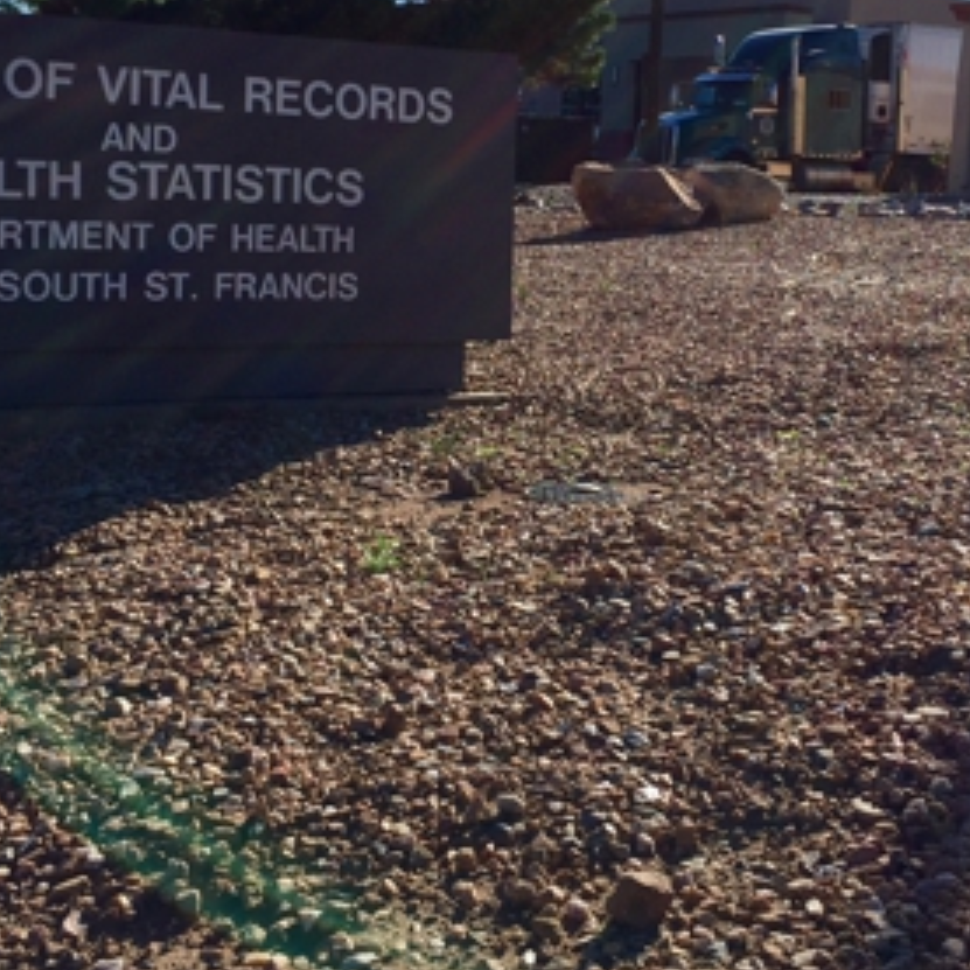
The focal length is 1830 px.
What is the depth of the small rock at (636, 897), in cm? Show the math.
Edge pixels: (606, 901), (673, 901)
True span ≈ 14.3 cm
Span in pixels = 673 − 606 = 67 px
Depth = focal length × true span / span in pixels = 1830 × 14.3 / 67 = 390.6 cm
